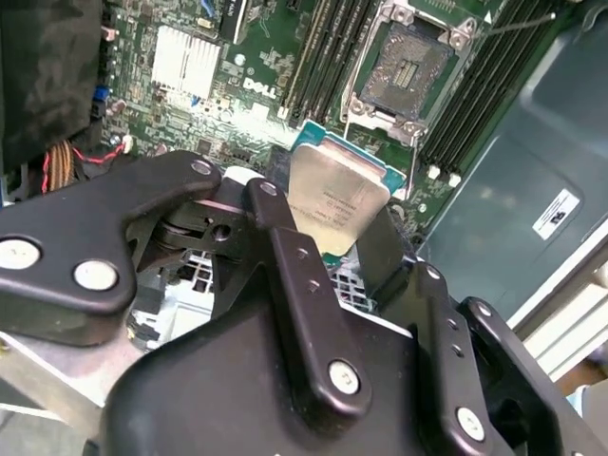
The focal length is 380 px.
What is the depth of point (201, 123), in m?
0.312
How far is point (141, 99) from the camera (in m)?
0.301
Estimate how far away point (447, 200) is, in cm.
34.5
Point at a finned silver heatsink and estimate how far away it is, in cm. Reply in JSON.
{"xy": [186, 59], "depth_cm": 27.7}
